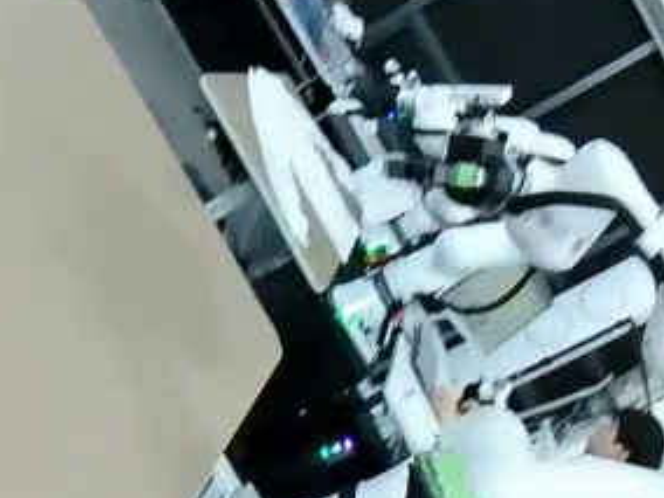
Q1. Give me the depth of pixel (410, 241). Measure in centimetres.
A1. 286.7 cm

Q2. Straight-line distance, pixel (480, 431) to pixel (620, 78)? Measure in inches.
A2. 159.0 in

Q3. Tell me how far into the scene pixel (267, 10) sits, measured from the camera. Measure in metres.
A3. 4.316 m

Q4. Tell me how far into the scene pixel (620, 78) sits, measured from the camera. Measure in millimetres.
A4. 4601 mm

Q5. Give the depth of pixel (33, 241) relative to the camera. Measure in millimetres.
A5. 704 mm

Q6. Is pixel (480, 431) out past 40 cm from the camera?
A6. Yep

